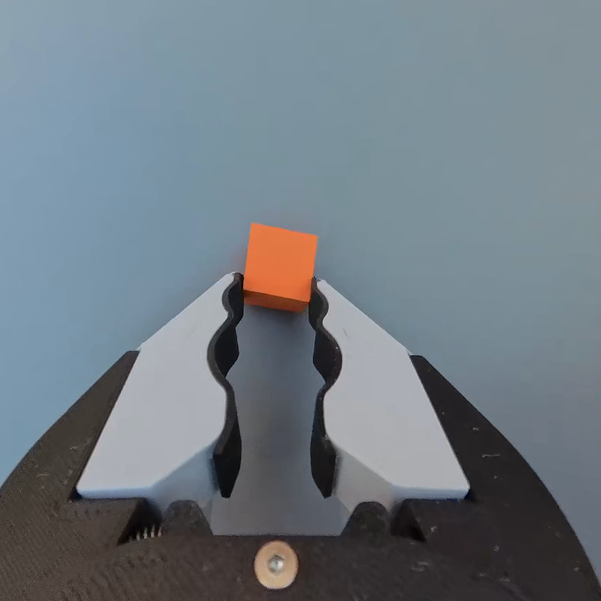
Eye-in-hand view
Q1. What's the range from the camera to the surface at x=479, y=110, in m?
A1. Approximately 0.200 m.

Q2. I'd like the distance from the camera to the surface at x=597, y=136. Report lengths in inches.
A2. Approximately 8.3 in.

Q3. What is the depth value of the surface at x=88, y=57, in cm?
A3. Approximately 16.2 cm.

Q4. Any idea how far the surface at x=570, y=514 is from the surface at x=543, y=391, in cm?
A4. Approximately 5.6 cm.

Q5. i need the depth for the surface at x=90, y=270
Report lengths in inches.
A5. Approximately 5.7 in.

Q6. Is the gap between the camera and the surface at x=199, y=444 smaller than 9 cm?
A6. Yes.

